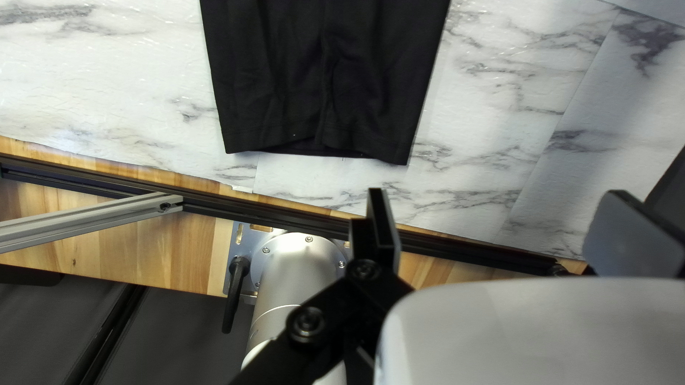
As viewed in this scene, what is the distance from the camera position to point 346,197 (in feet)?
1.45

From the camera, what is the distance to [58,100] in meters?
0.38

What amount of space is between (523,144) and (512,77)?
0.08 meters

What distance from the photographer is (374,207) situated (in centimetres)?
12.8

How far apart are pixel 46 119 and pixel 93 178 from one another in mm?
73

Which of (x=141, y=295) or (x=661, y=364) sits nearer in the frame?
(x=661, y=364)

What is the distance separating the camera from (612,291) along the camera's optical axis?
0.08 meters

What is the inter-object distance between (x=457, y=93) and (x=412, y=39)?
75 mm

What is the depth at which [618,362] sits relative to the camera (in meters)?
0.06

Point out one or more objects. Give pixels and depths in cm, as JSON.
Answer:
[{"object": "black lever", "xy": [234, 293], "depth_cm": 47.2}]

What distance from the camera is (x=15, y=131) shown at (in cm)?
39.2

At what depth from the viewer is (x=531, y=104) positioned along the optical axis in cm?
39.6

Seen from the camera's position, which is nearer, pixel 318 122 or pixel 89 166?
pixel 318 122

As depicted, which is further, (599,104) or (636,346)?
(599,104)

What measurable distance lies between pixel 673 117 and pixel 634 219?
1.315 feet

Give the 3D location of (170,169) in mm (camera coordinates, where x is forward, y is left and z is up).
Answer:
(419, 179, 28)

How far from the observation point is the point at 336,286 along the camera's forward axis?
107 millimetres

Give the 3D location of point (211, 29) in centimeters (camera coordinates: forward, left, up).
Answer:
(34.8, 11.1, 15.3)
